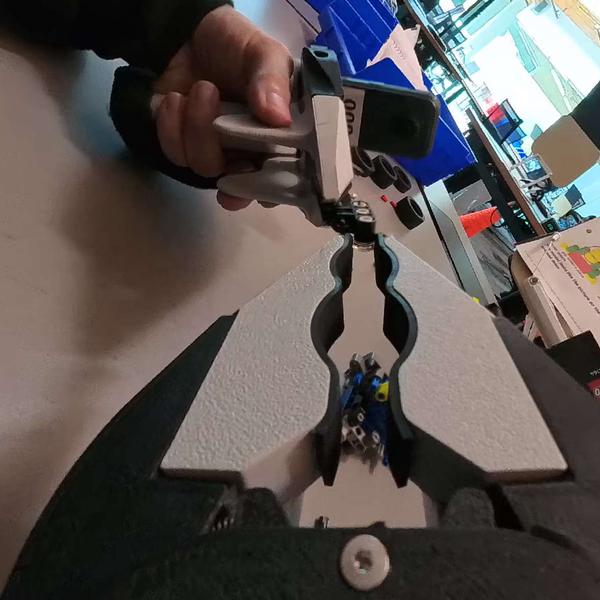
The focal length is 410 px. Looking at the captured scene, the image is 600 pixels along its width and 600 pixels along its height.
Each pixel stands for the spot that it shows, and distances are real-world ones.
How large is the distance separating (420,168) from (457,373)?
2.281 feet

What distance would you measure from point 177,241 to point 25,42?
0.430ft

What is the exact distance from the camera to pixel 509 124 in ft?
13.15

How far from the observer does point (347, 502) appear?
247 millimetres

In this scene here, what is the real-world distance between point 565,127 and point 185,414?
2.35 metres

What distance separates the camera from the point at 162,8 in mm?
220

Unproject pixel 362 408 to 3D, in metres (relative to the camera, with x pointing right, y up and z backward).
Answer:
(0.042, -0.067, -0.259)

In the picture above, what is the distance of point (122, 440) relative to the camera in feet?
0.24

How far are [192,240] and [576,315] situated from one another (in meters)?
0.45

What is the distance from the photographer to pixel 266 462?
0.223ft

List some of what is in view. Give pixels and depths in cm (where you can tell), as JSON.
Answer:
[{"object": "small grey peg", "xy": [361, 248]}, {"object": "table", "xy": [4, 288], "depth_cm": 18.0}]

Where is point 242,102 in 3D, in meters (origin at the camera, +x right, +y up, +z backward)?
(-0.029, 0.109, -0.228)

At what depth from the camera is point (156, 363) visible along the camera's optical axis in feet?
0.69

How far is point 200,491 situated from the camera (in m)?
0.07

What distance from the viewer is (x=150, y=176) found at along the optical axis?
10.31 inches
